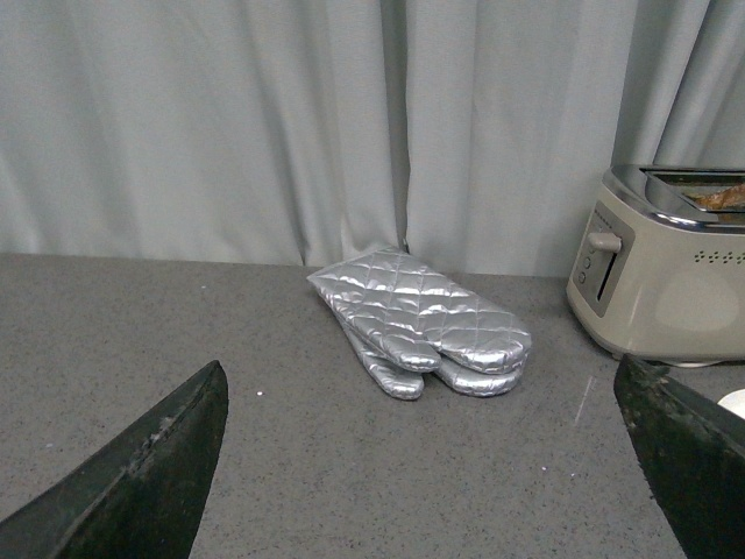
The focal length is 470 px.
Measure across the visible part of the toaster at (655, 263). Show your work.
True span ≈ 22.6 cm
Edges: (655, 167), (655, 359)
Apparent span = 359 - 167 = 192 px
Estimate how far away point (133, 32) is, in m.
0.535
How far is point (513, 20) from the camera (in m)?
0.511
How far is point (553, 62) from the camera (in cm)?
52.8
